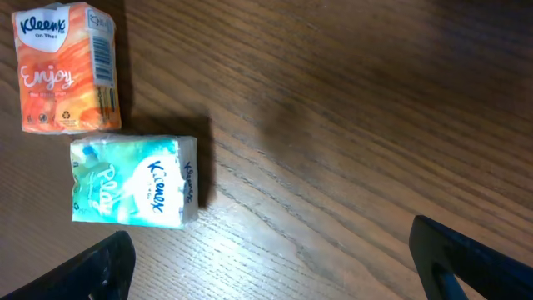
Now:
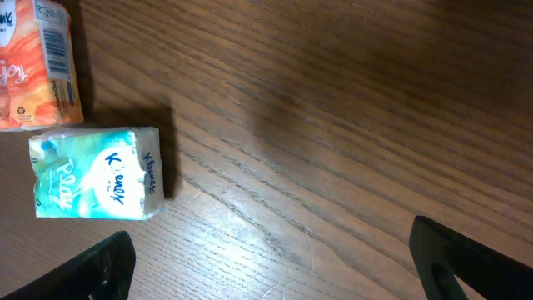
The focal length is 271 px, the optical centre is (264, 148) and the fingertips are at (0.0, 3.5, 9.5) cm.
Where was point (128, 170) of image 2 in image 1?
[169, 178]
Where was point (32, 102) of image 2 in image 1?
[78, 107]
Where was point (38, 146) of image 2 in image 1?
[80, 150]
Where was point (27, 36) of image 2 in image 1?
[77, 43]
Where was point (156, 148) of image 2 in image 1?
[194, 158]
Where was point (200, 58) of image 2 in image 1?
[241, 71]
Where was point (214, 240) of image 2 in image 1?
[245, 251]
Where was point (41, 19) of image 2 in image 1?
[91, 28]
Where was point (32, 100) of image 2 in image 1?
[78, 105]
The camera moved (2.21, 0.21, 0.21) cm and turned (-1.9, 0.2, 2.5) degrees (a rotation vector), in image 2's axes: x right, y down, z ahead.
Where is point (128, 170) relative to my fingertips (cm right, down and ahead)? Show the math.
In image 1: (169, 178)
Lens distortion: small
Corrected for the turn = (169, 178) rotated by (1.9, -0.2, -2.5) degrees = (169, 173)
Parallax in x = 169 - 128 = 41 px
Pixels from centre = 169 - 264 = -95 px
Depth = (focal length * move right - pixels from centre * move ahead) / parallax = (271 * 2.21 - (-95) * 0.21) / 41 = (598.91 - (-19.95)) / 41 = 618.86 / 41 = 15.1 cm
Right of the camera = (x - centre x) * depth / focal length = (128 - 264) * 15.1 / 271 = -7.6 cm
Down from the camera = (y - centre y) * depth / focal length = (170 - 148) * 15.1 / 271 = 1.2 cm
Offset = (right, down, depth) - fingertips = (-7.6, 1.2, 15.1) - (0.0, 3.5, 9.5) = (-7.6, -2.3, 5.6) cm
If I closed now, would that point be between the fingertips? no
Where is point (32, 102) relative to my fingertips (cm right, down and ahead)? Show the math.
In image 1: (78, 107)
Lens distortion: small
Corrected for the turn = (78, 107) rotated by (1.9, -0.2, -2.5) degrees = (74, 106)
Parallax in x = 74 - 32 = 42 px
Pixels from centre = 74 - 264 = -190 px
Depth = (focal length * move right - pixels from centre * move ahead) / parallax = (271 * 2.21 - (-190) * 0.21) / 42 = (598.91 - (-39.9)) / 42 = 638.81 / 42 = 15.2 cm
Right of the camera = (x - centre x) * depth / focal length = (32 - 264) * 15.2 / 271 = -13.0 cm
Down from the camera = (y - centre y) * depth / focal length = (102 - 148) * 15.2 / 271 = -2.6 cm
Offset = (right, down, depth) - fingertips = (-13.0, -2.6, 15.2) - (0.0, 3.5, 9.5) = (-13.0, -6.1, 5.7) cm
If I closed now, would that point be between the fingertips? no
